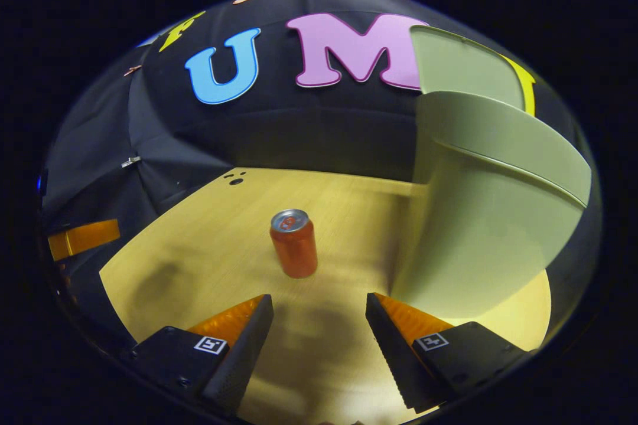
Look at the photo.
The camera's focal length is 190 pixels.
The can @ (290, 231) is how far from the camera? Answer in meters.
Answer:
roughly 0.243 m
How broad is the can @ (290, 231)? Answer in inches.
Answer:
roughly 2.3 in
